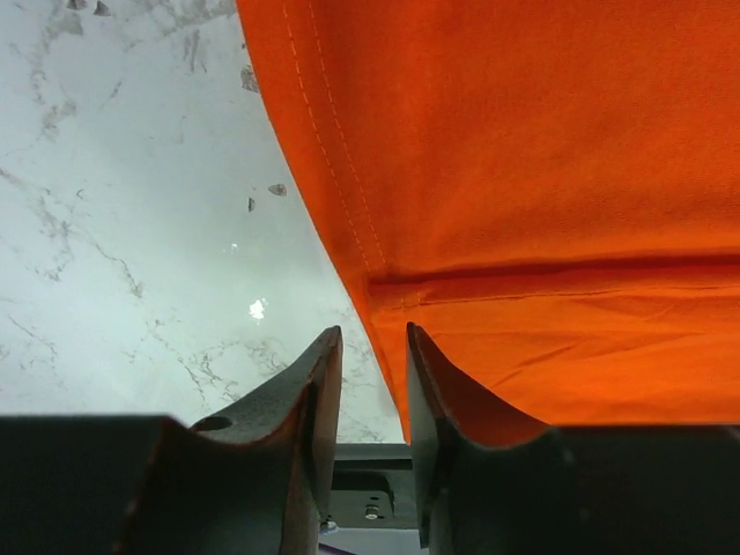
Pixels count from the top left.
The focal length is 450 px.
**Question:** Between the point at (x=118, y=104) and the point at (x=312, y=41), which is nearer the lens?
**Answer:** point at (x=312, y=41)

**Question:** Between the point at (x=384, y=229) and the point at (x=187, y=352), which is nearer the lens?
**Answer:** point at (x=384, y=229)

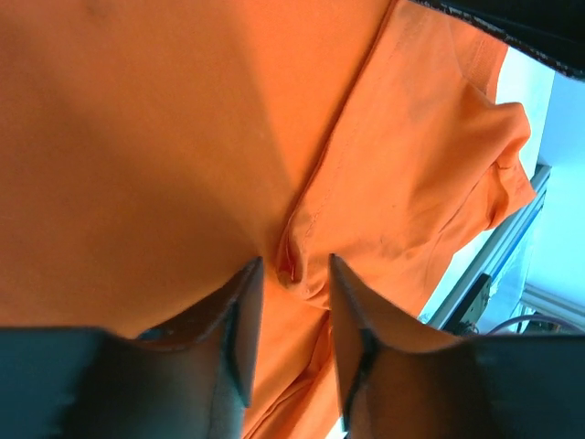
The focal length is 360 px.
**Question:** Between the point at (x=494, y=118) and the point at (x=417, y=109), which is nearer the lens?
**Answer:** point at (x=417, y=109)

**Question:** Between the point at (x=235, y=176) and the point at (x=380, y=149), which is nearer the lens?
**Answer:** point at (x=235, y=176)

